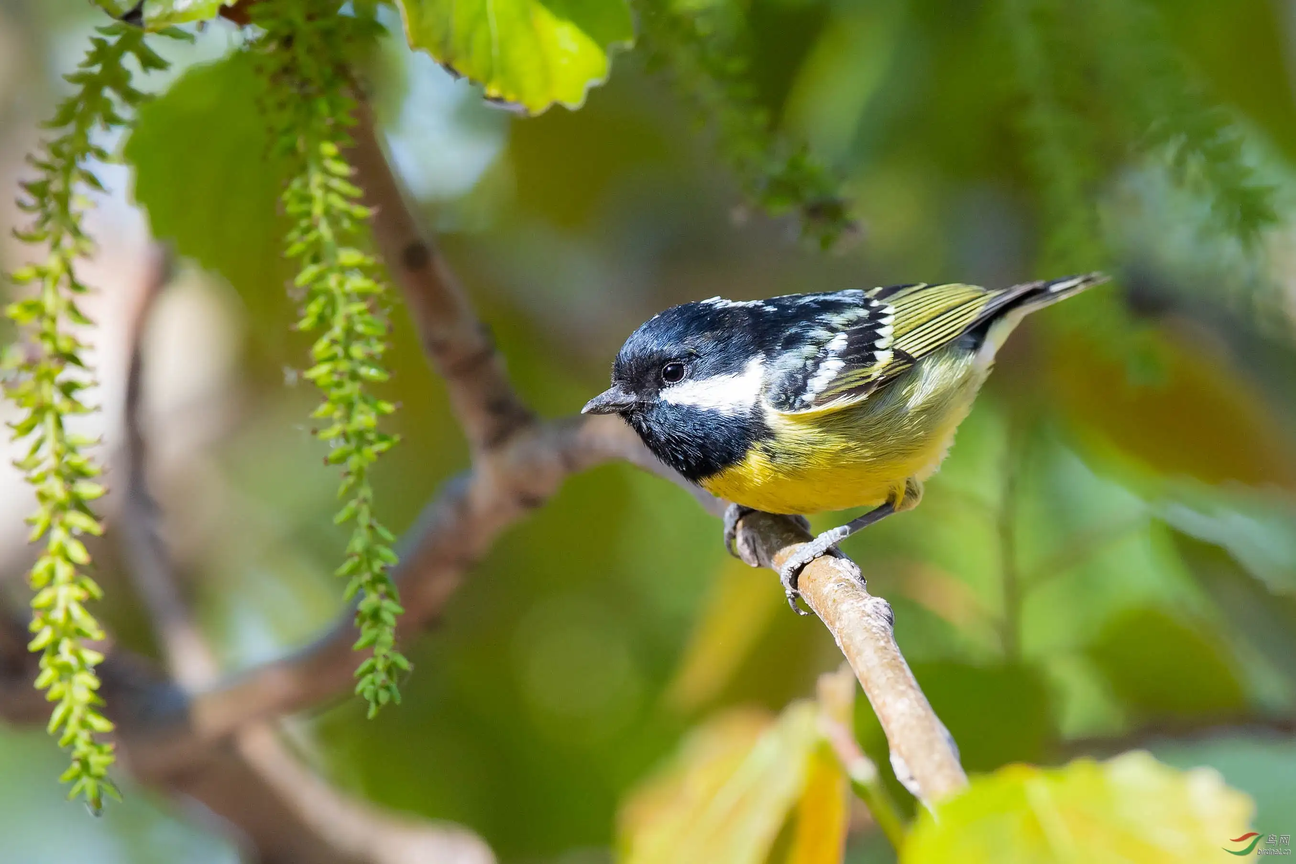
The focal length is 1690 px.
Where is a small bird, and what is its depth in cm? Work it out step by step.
Position in the image: (815, 393)
Edges: (586, 413), (1103, 281)
Size in the image = sqrt((1103 - 586)**2 + (413 - 281)**2) = 534 px
True size ~ 9.8 cm
Depth = focal length * true size / size in the image = 1690 * 9.8 / 534 = 31.0 cm
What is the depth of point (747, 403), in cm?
30.7
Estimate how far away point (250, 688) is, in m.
0.334
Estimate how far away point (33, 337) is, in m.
0.213
